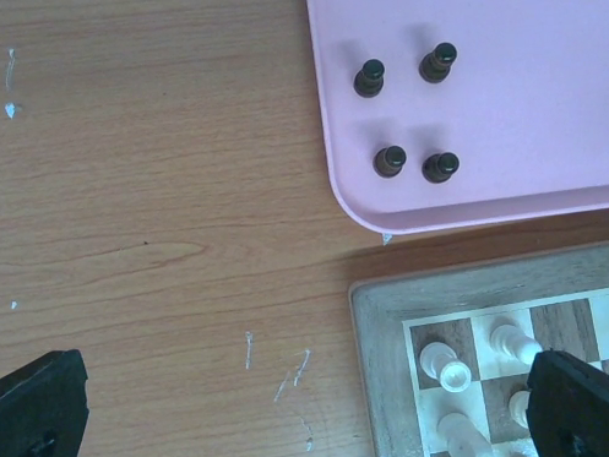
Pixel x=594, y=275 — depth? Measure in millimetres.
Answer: The depth is 234 mm.
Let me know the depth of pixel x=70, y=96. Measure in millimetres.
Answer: Approximately 262 mm.
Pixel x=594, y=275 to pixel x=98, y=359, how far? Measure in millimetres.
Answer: The distance is about 258 mm.
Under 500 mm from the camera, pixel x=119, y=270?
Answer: Yes.
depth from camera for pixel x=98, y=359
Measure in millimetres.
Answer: Looks like 258 mm.
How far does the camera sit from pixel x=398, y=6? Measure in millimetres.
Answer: 260 mm, roughly.
